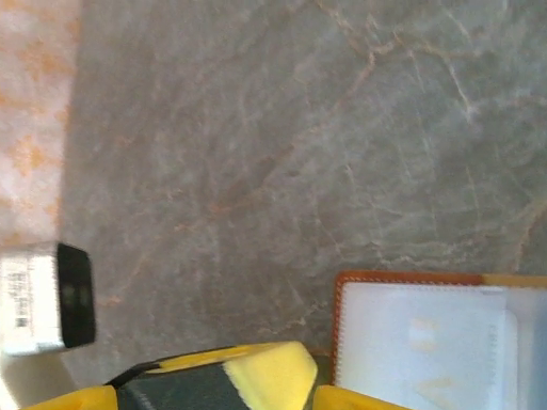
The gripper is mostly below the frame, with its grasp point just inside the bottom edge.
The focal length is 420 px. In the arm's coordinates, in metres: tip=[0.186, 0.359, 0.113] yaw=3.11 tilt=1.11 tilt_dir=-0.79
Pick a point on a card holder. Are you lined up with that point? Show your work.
Card holder: at (452, 348)
Going straight down, the gripper lands at: (420, 383)
Offset right in the picture ≈ 0.012 m
Offset up in the picture ≈ 0.011 m
Picture right, in the arm's axes = (cos(yaw), sin(yaw)) = (cos(3.11), sin(3.11)) = (-1.000, 0.032)
Picture up, in the arm's axes = (-sin(yaw), cos(yaw)) = (-0.032, -1.000)
Move = offset right · picture right + offset up · picture up = 0.012 · (-1.000, 0.032) + 0.011 · (-0.032, -1.000) = (-0.012, -0.011) m
New position = tip + move = (0.186, 0.359) + (-0.012, -0.011) = (0.174, 0.348) m
Length of the move = √((-0.012)² + (-0.011)²) = 0.016 m
Lined up (within 0.02 m)? 0.016 < 0.02, so yes
